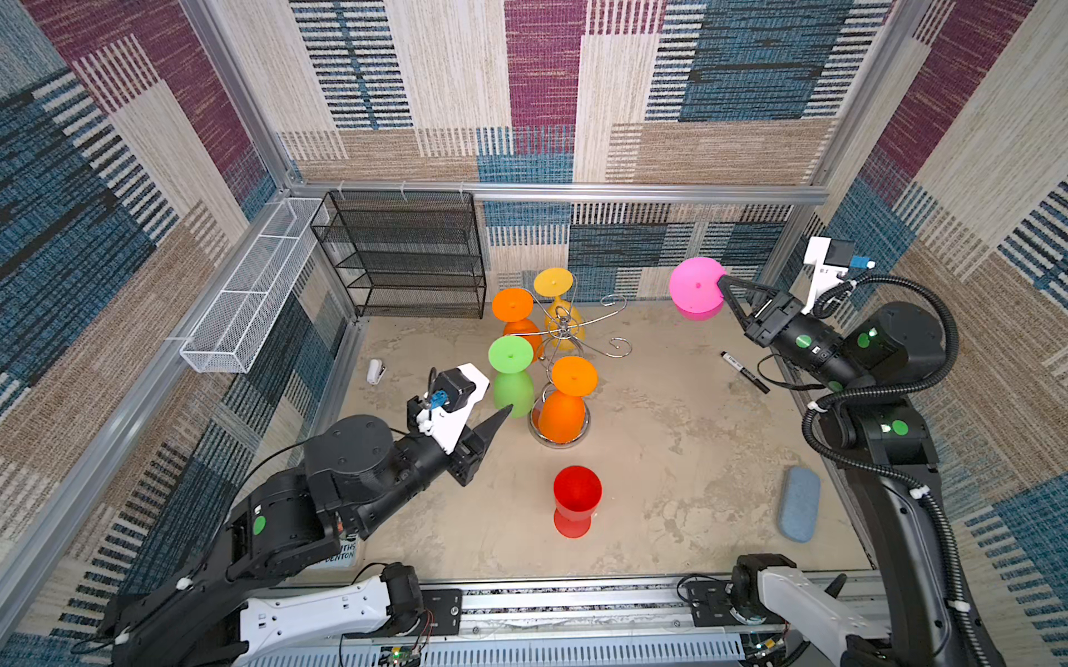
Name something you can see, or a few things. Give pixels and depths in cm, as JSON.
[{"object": "red wine glass", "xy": [578, 489], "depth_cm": 76.0}, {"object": "front orange wine glass", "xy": [562, 418], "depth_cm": 73.0}, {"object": "white wire mesh basket", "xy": [232, 332], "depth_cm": 72.0}, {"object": "chrome wine glass rack", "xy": [575, 442], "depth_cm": 96.0}, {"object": "small white stapler", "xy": [376, 366], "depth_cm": 105.6}, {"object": "black wire mesh shelf", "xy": [399, 254], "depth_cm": 112.6}]
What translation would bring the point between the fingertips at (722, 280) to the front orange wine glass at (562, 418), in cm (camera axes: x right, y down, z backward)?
-20.6, 21.3, -16.5
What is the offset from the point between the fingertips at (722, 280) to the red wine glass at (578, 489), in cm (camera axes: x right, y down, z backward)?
-17.5, 34.7, -19.5
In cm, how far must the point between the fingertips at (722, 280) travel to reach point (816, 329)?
12.7
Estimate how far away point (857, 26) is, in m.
0.756
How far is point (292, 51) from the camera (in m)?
0.761
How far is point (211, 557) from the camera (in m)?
0.384
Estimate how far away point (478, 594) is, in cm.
78.1
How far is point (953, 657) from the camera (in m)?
0.361
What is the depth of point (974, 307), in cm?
63.9
